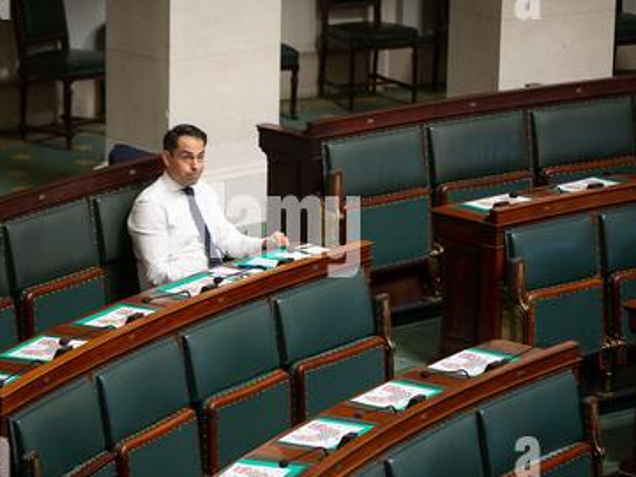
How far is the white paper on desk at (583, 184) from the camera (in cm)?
805.5
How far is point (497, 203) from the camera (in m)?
7.896
